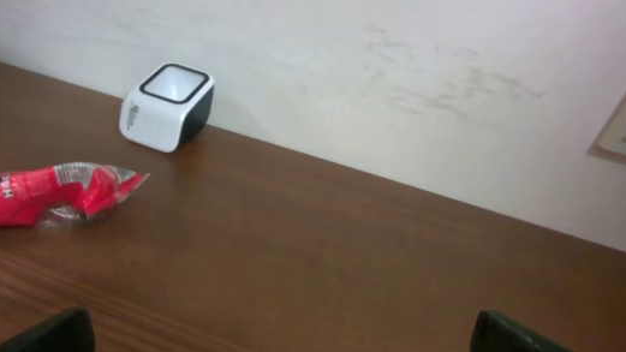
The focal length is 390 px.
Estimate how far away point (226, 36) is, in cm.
58.2
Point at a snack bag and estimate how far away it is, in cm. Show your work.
Pixel: (66, 191)
Edge pixels: (25, 171), (31, 225)
Size in the image = √((31 - 25)² + (225 - 171)²) = 54 px
Physical size ≈ 4.9 cm
Depth = focal length · physical size / size in the image = 390 · 4.9 / 54 = 35.4 cm
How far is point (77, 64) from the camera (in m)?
0.652
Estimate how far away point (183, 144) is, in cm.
56.0
